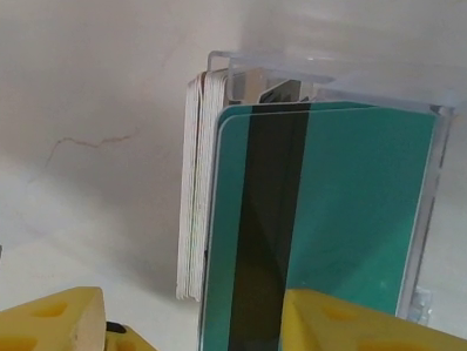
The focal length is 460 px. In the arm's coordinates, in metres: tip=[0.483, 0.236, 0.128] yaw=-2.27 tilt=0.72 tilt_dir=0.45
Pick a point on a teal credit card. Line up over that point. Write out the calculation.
Teal credit card: at (320, 181)
Spot straight below the gripper: (207, 298)
Offset right in the picture ≈ 0.016 m
Offset up in the picture ≈ 0.025 m
Picture right, in the arm's axes = (cos(yaw), sin(yaw)) = (cos(-2.27), sin(-2.27)) = (-0.644, -0.765)
Picture up, in the arm's axes = (-sin(yaw), cos(yaw)) = (0.765, -0.644)
Move = offset right · picture right + offset up · picture up = 0.016 · (-0.644, -0.765) + 0.025 · (0.765, -0.644) = (0.009, -0.028) m
Target = tip + move = (0.483, 0.236) + (0.009, -0.028) = (0.492, 0.208) m
Length of the move = √(0.009² + (-0.028)²) = 0.029 m
Lined up to begin with (within 0.02 m)? 0.029 ≥ 0.02, so no
